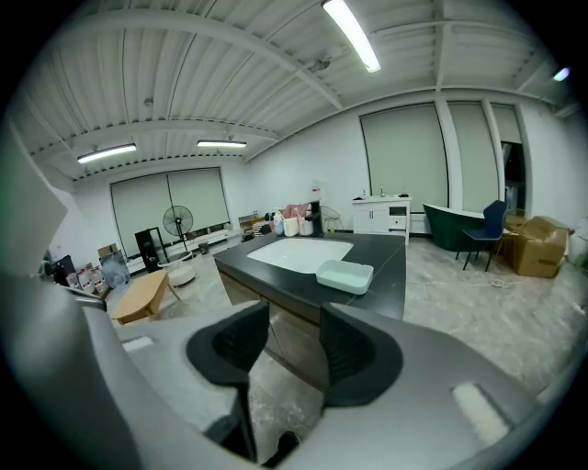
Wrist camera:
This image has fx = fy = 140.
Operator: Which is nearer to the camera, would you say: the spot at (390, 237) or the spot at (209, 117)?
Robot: spot at (390, 237)
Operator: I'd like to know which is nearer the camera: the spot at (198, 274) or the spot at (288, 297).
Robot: spot at (288, 297)
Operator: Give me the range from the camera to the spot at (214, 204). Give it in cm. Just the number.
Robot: 426
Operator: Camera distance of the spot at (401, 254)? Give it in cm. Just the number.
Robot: 37
